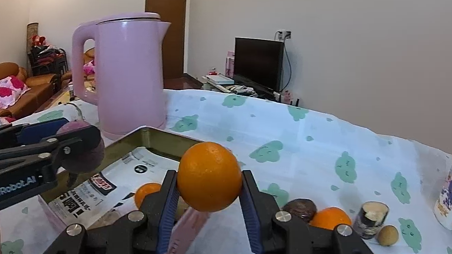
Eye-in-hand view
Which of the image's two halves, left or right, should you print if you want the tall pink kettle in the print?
left
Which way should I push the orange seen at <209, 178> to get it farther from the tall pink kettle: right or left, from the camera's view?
right
